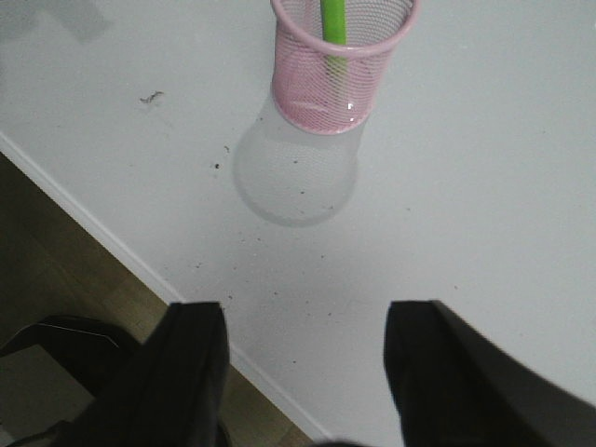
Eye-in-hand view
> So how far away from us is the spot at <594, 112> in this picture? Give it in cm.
37.6 centimeters
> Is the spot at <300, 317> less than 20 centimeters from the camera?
no
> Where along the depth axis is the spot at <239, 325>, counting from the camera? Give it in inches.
11.7 inches
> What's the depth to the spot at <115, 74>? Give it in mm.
354 millimeters
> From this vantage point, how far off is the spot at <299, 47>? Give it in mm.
267 millimeters
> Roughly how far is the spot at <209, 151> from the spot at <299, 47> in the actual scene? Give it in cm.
10.9 centimeters
